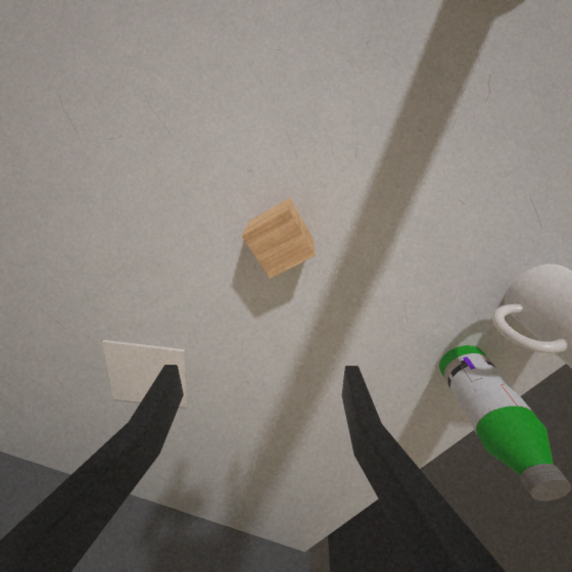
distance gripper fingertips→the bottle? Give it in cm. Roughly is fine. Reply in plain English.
28 cm from the fingertips.
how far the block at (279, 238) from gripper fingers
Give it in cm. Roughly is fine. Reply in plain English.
I'd put it at 16 cm.
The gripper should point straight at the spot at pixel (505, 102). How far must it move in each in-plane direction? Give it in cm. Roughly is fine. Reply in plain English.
Approximately 19 cm to the right and 11 cm up.
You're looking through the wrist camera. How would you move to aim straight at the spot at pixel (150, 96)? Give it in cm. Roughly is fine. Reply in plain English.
Translate 11 cm to the left and 12 cm up.
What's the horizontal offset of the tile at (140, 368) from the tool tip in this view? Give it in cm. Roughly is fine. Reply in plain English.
18 cm to the left, approximately.
